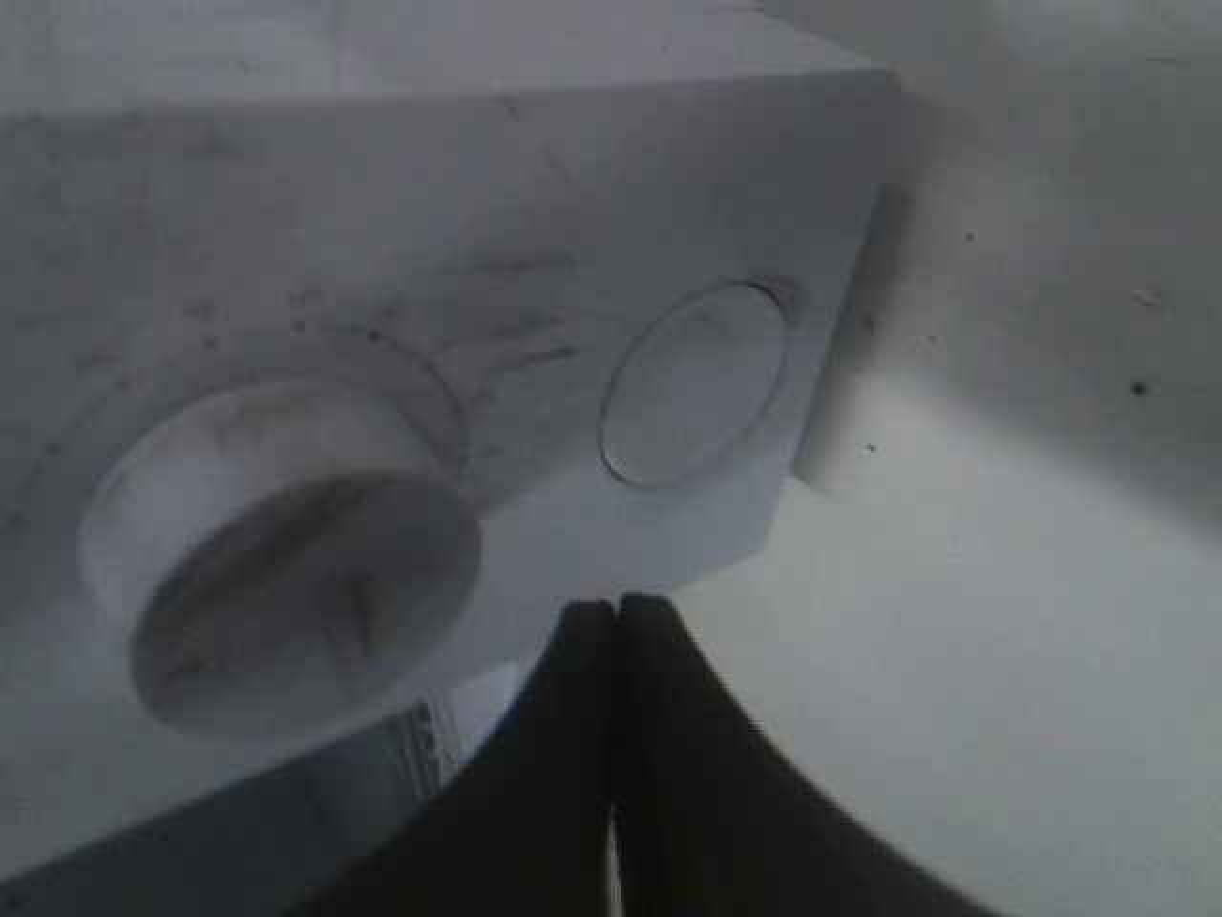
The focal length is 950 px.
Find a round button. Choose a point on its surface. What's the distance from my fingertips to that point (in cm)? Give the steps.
Where the fingertips would meet: pixel (612, 670), depth ≈ 12.0 cm
Round button: pixel (697, 377), depth ≈ 13.7 cm
Forward = object depth − fingertip depth = 13.7 − 12.0 = 1.7 cm
Right of the fingertips ≈ 1.2 cm
Down from the fingertips ≈ -3.8 cm
Total distance = √(forward² + right² + down²) = √(1.7² + 1.2² + (-3.8)²) = 4.3 cm
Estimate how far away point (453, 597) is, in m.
0.106
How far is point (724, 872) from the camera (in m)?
0.064
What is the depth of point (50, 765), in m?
0.106
